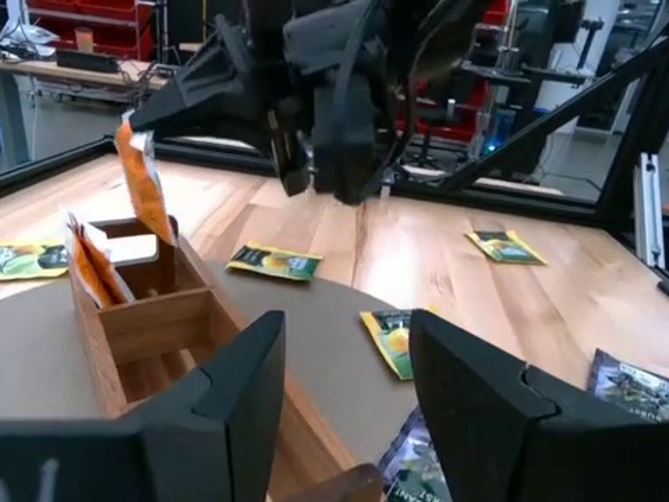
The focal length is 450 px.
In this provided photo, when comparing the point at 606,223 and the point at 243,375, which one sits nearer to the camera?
the point at 243,375

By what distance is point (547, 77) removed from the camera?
3297mm

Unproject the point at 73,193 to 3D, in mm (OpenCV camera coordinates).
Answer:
(-301, -67, 502)

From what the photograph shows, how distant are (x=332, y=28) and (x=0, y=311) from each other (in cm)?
28.5

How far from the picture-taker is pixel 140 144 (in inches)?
9.87

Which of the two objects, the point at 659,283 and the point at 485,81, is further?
the point at 485,81

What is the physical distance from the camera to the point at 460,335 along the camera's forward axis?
89mm

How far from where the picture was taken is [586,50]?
11.159 ft

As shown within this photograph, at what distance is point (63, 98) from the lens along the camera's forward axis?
3.72 meters

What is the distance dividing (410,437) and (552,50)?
151.47 inches

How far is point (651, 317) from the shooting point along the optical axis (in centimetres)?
42.6

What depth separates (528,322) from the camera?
38.4 centimetres

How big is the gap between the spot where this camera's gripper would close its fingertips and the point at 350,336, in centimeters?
22.3

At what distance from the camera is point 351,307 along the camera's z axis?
364mm

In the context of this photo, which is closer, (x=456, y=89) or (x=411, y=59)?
(x=411, y=59)

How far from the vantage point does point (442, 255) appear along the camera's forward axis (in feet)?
1.59

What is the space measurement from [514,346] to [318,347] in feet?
0.50

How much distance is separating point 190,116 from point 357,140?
0.10m

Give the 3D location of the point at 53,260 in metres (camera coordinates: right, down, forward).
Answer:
(-0.234, 0.008, 0.361)

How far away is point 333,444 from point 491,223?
478 mm

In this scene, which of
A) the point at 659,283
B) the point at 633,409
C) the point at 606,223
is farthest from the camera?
the point at 606,223

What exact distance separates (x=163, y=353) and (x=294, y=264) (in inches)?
6.55

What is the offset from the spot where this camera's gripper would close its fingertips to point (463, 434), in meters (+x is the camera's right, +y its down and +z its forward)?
(0.018, 0.012, -0.031)

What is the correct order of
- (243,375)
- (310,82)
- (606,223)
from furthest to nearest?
(606,223) > (310,82) > (243,375)

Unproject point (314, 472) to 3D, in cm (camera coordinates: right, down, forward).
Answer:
(-0.9, 9.3, 18.8)

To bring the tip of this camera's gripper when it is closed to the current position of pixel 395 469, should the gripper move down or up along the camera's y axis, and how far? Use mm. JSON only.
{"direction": "down", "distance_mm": 90}

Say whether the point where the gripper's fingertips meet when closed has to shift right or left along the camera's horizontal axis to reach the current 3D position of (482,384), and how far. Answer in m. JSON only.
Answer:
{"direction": "right", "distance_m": 0.019}
